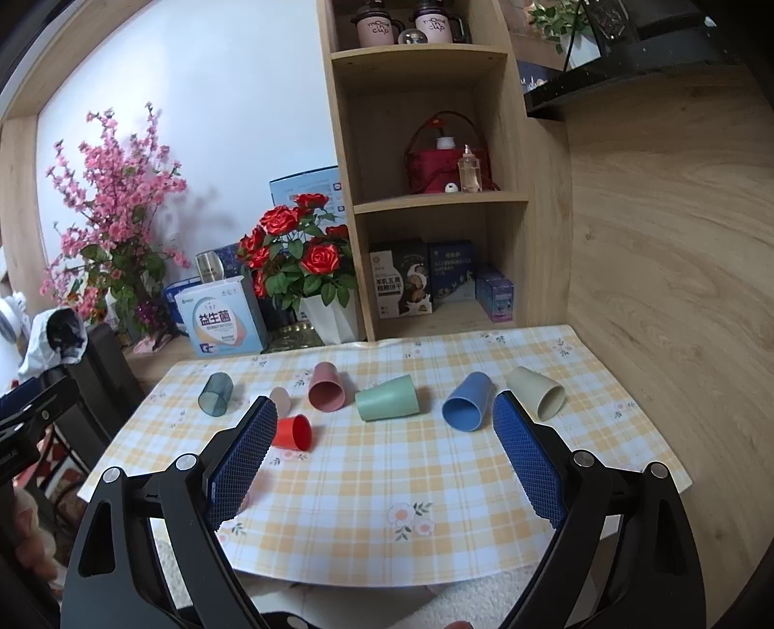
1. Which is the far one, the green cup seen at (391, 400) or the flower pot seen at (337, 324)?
The flower pot.
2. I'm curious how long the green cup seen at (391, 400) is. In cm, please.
~10.3 centimeters.
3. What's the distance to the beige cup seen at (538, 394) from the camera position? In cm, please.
~43.3 centimeters.
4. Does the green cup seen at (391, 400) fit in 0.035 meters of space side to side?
No.
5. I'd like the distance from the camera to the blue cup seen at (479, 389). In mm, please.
~470 millimeters.
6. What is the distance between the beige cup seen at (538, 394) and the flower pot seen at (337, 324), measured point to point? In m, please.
~0.496 meters.
